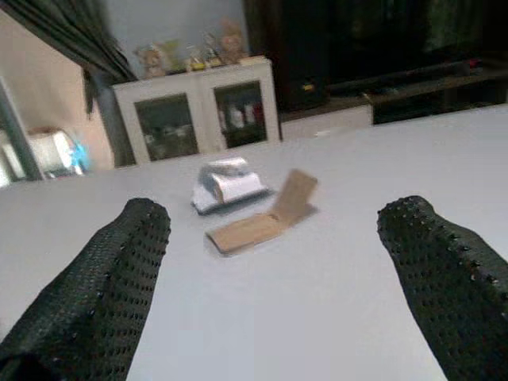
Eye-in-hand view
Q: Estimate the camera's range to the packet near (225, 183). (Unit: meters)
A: 0.425 m
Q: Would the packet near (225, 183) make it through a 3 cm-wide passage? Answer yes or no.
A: No
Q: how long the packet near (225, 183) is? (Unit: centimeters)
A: 9.4 cm
